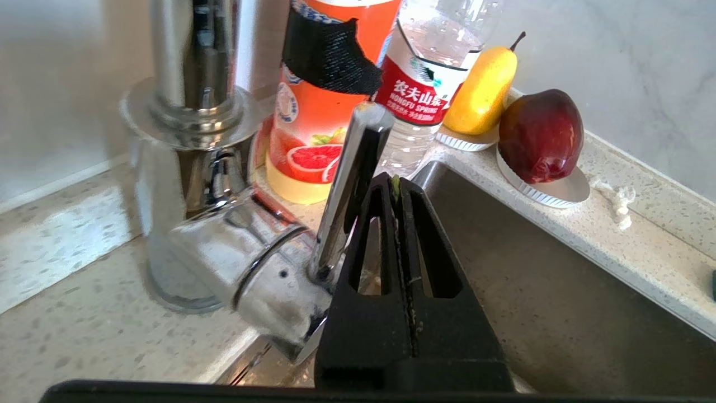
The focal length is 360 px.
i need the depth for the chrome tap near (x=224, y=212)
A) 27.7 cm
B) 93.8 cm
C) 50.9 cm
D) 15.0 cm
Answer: D
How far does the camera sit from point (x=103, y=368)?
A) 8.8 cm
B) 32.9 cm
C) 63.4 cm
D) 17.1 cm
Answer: D
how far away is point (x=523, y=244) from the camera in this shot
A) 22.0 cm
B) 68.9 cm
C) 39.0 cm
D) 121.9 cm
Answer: C
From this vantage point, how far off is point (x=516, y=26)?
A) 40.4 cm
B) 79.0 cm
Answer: A
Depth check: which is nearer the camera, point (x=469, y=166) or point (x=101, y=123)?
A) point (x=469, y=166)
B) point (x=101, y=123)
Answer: B
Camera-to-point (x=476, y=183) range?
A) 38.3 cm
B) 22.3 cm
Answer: A
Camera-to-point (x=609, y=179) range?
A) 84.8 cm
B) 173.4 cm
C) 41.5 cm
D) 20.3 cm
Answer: C
